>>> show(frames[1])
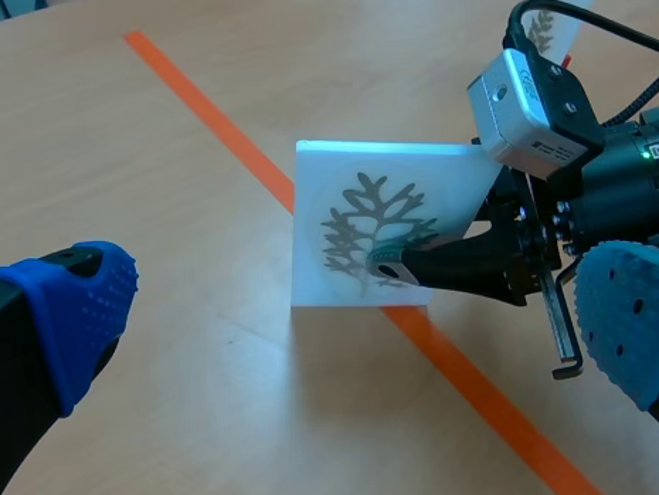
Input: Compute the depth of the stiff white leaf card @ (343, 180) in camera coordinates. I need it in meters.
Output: 0.257 m.
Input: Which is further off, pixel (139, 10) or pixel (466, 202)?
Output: Pixel (139, 10).
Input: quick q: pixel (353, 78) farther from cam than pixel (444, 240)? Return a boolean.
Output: True
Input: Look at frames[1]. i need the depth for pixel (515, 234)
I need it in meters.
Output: 0.257 m.
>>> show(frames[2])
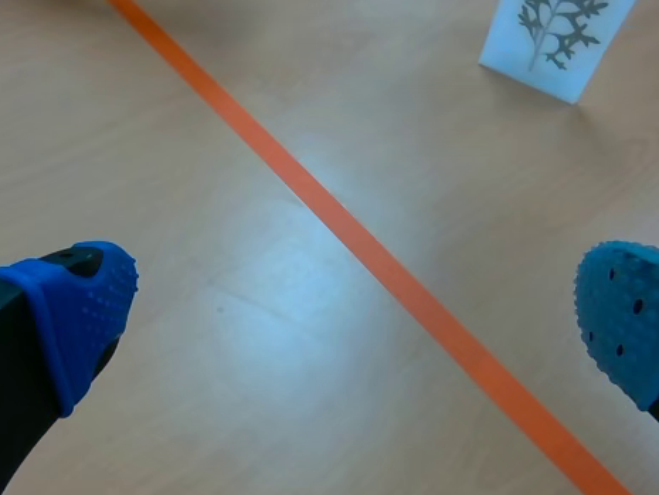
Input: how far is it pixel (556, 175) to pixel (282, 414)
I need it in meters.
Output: 0.274 m.
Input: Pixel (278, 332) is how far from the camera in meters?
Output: 0.334 m.
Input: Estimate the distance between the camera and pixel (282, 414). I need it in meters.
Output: 0.306 m.
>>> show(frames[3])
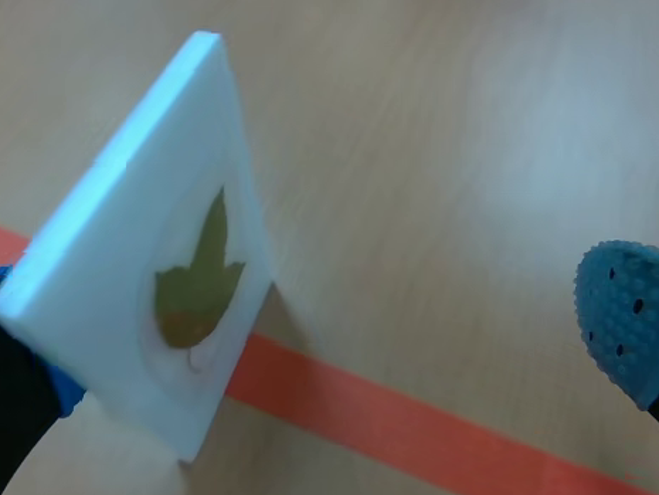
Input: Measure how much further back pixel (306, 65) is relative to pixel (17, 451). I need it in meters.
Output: 0.146 m.
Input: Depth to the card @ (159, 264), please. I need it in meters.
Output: 0.104 m.
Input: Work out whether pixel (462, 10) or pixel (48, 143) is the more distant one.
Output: Pixel (462, 10).
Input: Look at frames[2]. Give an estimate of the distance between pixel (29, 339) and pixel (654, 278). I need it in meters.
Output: 0.100 m.
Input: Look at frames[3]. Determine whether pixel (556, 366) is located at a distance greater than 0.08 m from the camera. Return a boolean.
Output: True
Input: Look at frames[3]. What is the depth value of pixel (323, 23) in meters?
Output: 0.245 m.
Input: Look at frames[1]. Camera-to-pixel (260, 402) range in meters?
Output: 0.323 m.
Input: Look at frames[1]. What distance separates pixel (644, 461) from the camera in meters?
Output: 0.315 m.
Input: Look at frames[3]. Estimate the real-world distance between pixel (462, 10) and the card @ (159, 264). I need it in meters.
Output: 0.206 m.
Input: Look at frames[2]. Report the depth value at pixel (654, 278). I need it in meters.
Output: 0.091 m.
